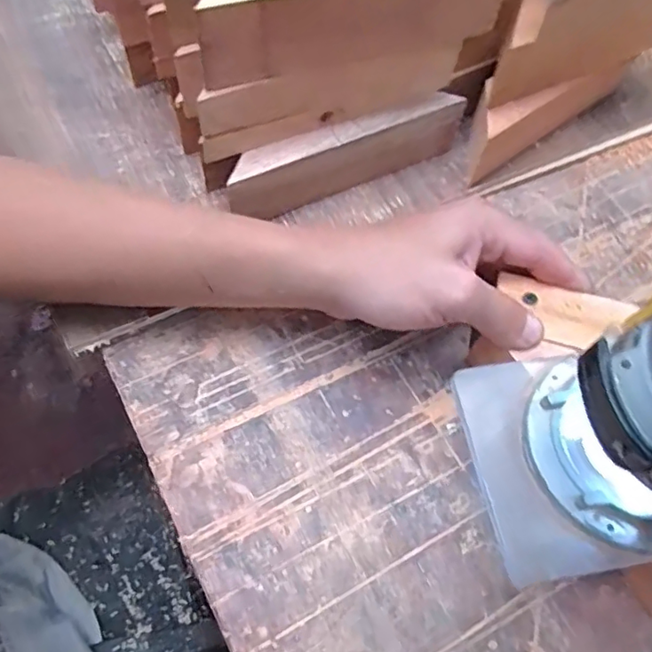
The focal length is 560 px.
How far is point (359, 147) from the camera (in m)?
0.335
